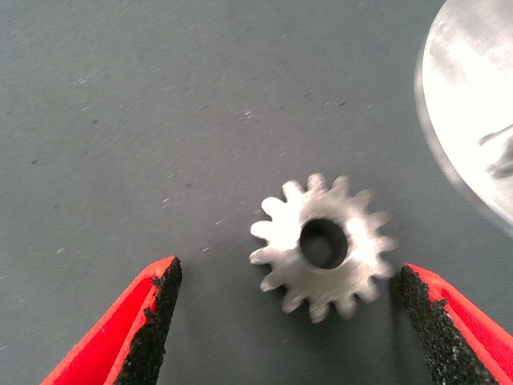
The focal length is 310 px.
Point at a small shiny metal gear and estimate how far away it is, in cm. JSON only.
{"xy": [314, 284], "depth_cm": 8.8}
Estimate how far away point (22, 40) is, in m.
0.130
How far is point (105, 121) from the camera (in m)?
0.122
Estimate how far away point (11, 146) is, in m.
0.120
